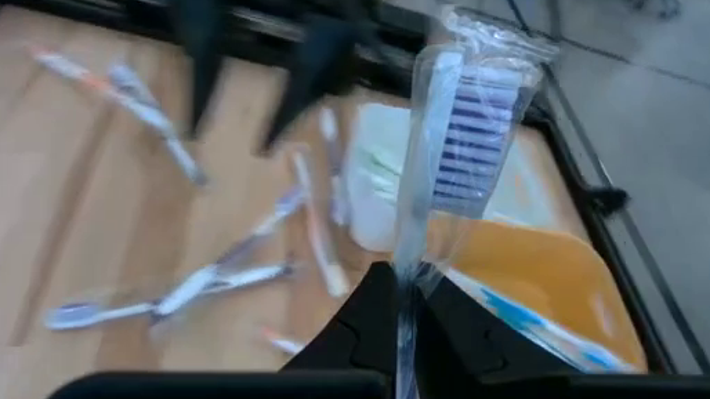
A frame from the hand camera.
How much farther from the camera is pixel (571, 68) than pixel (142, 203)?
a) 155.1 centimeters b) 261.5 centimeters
b) 261.5 centimeters
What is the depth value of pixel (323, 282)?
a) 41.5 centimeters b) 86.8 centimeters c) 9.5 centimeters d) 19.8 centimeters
a) 41.5 centimeters
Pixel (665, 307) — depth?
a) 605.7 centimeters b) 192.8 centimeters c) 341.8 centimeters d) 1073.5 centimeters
b) 192.8 centimeters
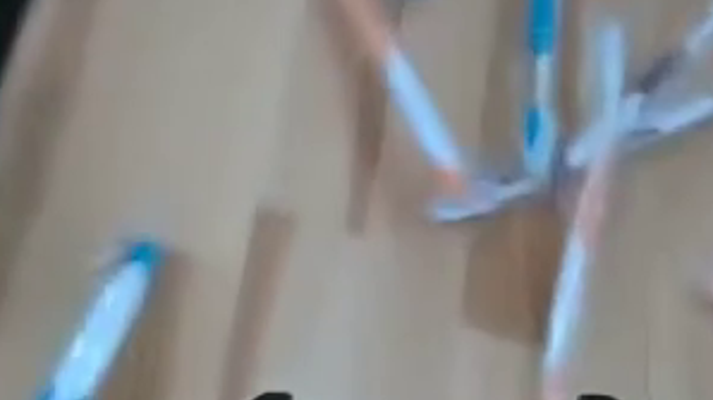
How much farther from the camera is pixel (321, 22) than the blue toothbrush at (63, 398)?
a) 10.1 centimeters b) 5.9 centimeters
a) 10.1 centimeters
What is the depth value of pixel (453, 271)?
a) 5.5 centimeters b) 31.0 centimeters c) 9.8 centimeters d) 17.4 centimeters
b) 31.0 centimeters
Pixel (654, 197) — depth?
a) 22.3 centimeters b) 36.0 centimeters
b) 36.0 centimeters
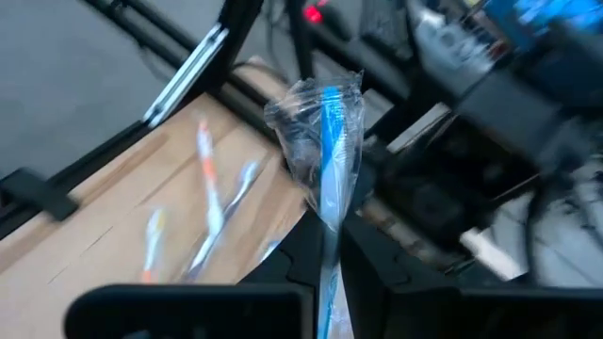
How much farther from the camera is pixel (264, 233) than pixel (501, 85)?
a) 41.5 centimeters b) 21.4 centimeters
b) 21.4 centimeters
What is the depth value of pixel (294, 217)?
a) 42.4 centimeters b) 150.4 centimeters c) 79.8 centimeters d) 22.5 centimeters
a) 42.4 centimeters
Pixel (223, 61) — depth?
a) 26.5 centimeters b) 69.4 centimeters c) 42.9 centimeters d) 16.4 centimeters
c) 42.9 centimeters
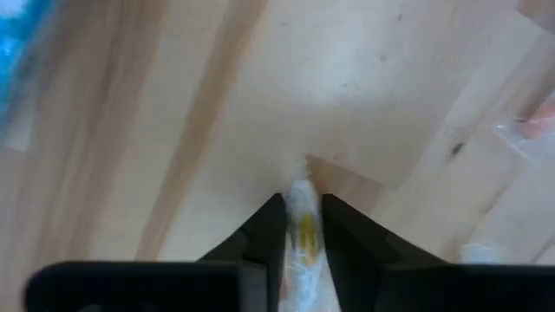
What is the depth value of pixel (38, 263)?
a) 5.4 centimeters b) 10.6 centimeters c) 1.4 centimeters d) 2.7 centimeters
b) 10.6 centimeters
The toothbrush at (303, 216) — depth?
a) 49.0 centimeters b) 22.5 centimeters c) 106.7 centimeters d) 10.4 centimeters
d) 10.4 centimeters
